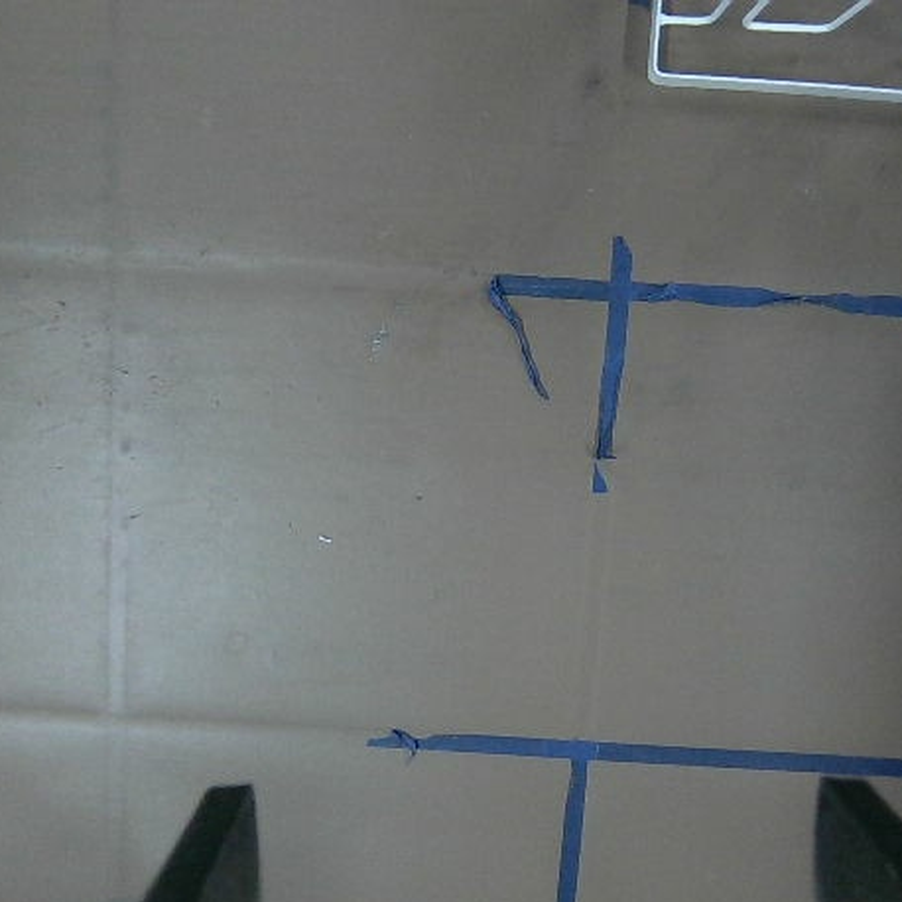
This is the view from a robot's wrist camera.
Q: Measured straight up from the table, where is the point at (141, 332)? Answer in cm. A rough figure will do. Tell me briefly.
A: Measured up from the table, the point at (141, 332) is at 0 centimetres.
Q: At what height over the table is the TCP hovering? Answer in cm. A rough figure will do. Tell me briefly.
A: The tool tip's height over the table is 32 centimetres.
